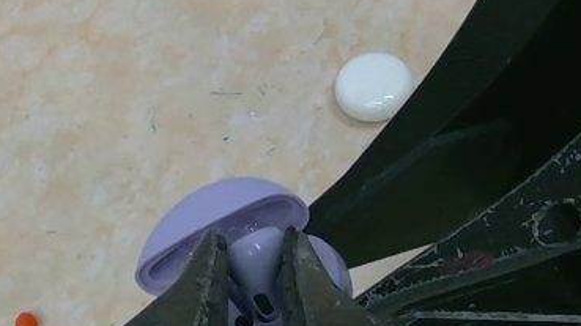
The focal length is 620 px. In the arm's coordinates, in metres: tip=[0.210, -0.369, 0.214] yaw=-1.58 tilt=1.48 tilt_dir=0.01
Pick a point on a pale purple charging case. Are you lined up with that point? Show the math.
Pale purple charging case: pixel (232, 207)
Where the gripper would land if lowered straight down: (259, 248)
Offset right in the picture ~ -0.004 m
Offset up in the picture ~ 0.007 m
Picture right, in the arm's axes = (cos(yaw), sin(yaw)) = (cos(-1.58), sin(-1.58)) = (-0.009, -1.000)
Picture up, in the arm's axes = (-sin(yaw), cos(yaw)) = (1.000, -0.009)
Move = offset right * picture right + offset up * picture up = -0.004 * (-0.009, -1.000) + 0.007 * (1.000, -0.009) = (0.007, 0.004) m
New position = tip + move = (0.210, -0.369) + (0.007, 0.004) = (0.217, -0.365) m
Length of the move = sqrt(0.007**2 + 0.004**2) = 0.008 m
Lined up (within 0.02 m)? 0.008 < 0.02, so yes
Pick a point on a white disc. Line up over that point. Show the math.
White disc: pixel (375, 82)
Where the gripper would land if lowered straight down: (259, 248)
Offset right in the picture ~ 0.032 m
Offset up in the picture ~ 0.199 m
Picture right, in the arm's axes = (cos(yaw), sin(yaw)) = (cos(-1.58), sin(-1.58)) = (-0.009, -1.000)
Picture up, in the arm's axes = (-sin(yaw), cos(yaw)) = (1.000, -0.009)
Move = offset right * picture right + offset up * picture up = 0.032 * (-0.009, -1.000) + 0.199 * (1.000, -0.009) = (0.199, -0.034) m
New position = tip + move = (0.210, -0.369) + (0.199, -0.034) = (0.409, -0.403) m
Length of the move = sqrt(0.199**2 + (-0.034)**2) = 0.202 m
Already lined up (within 0.02 m)? 0.202 >= 0.02, so no
